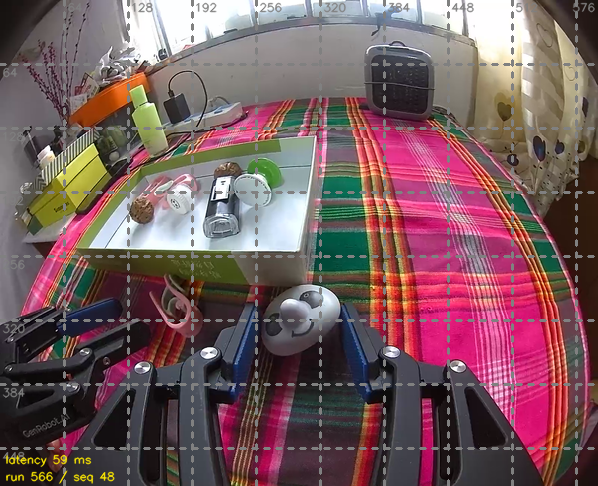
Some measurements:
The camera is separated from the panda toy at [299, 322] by 10.8 centimeters.
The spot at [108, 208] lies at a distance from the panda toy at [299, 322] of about 26.0 centimeters.
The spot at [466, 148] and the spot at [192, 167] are 37.4 centimeters apart.
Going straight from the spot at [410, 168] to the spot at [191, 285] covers 23.7 centimeters.
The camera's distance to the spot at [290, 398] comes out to 10.2 centimeters.
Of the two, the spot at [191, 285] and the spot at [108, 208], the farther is the spot at [108, 208].
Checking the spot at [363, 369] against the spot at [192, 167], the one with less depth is the spot at [363, 369].
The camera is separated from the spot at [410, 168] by 21.4 centimeters.
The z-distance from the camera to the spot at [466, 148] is 24.1 centimeters.
